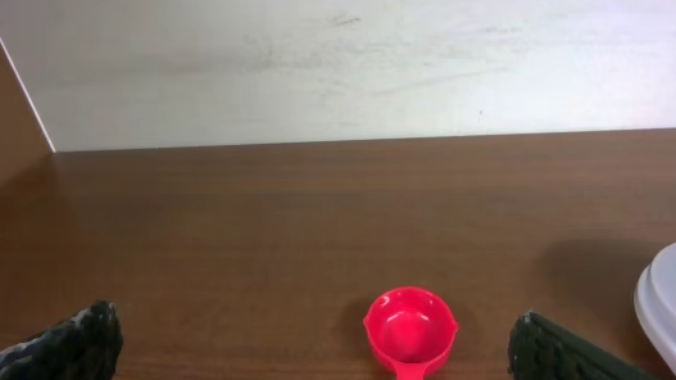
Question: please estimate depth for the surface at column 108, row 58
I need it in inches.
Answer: 23.6 inches

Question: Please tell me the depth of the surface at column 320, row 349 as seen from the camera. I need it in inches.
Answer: 12.0 inches

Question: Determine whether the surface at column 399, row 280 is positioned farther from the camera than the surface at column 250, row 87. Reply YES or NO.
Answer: NO

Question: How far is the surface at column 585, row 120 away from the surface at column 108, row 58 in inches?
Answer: 27.3 inches

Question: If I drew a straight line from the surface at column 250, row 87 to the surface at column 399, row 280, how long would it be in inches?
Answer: 15.0 inches

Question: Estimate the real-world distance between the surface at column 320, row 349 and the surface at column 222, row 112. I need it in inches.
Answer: 17.1 inches

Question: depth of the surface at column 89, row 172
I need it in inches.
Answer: 23.5 inches

